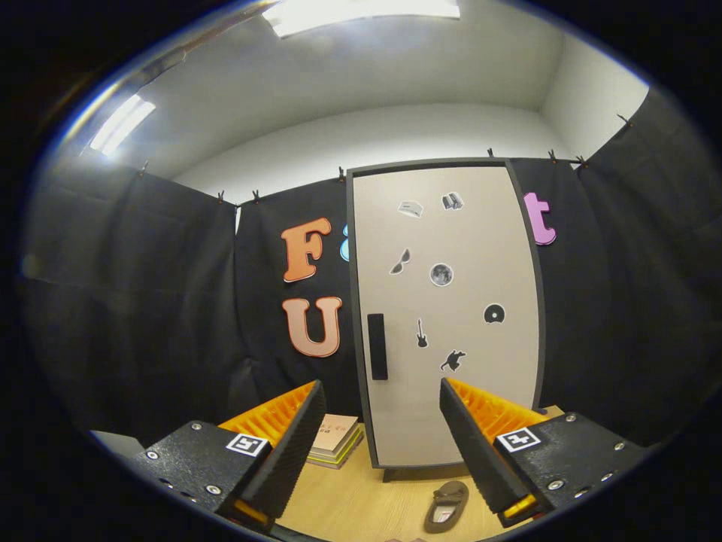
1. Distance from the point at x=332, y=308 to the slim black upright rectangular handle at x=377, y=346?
The actual distance between the slim black upright rectangular handle at x=377, y=346 and the point at x=332, y=308 is close to 62.4 cm.
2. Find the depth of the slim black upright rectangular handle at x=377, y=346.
The depth at the slim black upright rectangular handle at x=377, y=346 is 41.8 cm.
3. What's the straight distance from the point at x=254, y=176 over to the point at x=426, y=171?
The Euclidean distance from the point at x=254, y=176 to the point at x=426, y=171 measures 178.0 cm.
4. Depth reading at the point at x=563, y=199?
In camera coordinates, the point at x=563, y=199 has a depth of 79.5 cm.
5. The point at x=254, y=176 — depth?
Measured from the camera, the point at x=254, y=176 is 177.4 cm away.
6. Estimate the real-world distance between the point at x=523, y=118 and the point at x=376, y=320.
The estimated distance from the point at x=376, y=320 to the point at x=523, y=118 is 218.1 cm.
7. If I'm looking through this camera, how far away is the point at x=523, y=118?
The point at x=523, y=118 sits 128.8 cm from the camera.
